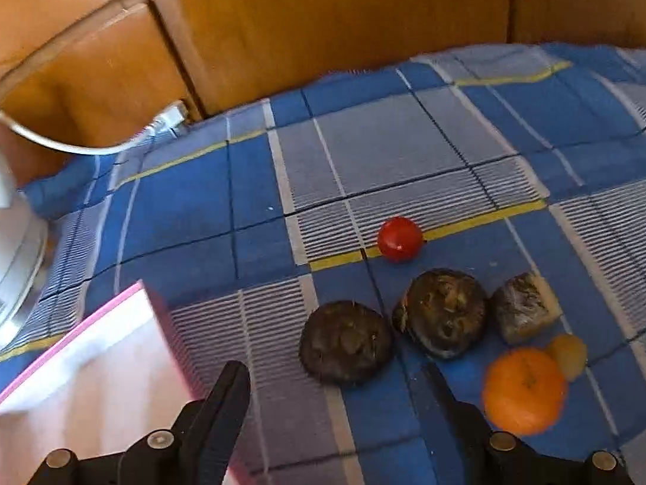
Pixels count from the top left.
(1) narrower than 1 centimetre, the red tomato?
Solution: nope
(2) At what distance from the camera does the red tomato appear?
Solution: about 19.7 centimetres
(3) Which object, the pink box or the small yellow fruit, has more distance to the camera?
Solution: the pink box
